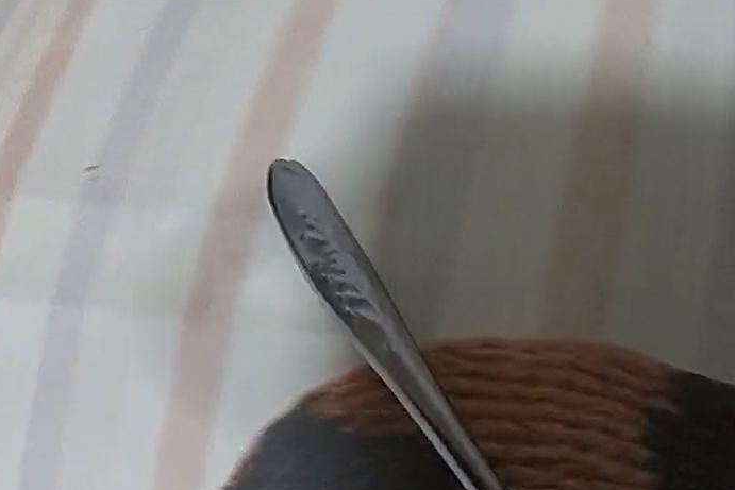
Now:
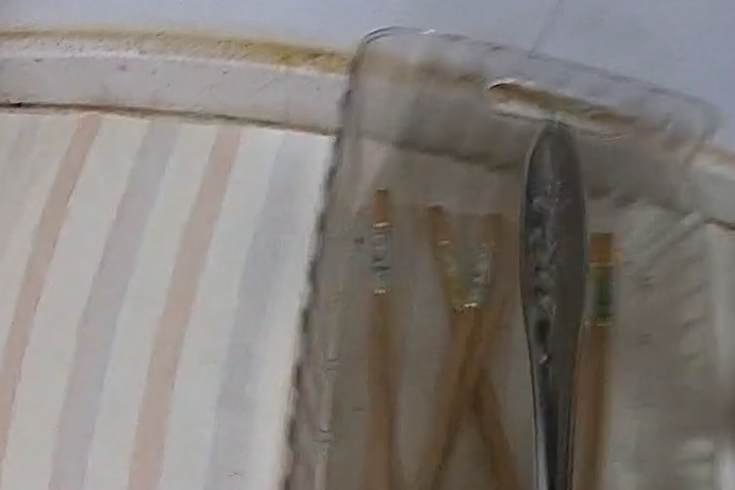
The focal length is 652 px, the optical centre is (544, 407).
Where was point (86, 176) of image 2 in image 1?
out of view
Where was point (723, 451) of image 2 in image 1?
out of view
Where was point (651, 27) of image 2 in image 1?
out of view
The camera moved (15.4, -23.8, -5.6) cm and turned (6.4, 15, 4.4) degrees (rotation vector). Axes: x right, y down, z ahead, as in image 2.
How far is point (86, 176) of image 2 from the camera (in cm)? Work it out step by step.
Match in image 1: out of view, so can't triangulate
Depth by eye ≈ 24.3 cm
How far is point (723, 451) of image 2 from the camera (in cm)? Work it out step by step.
Match in image 1: out of view, so can't triangulate
Depth by eye ≈ 32.6 cm
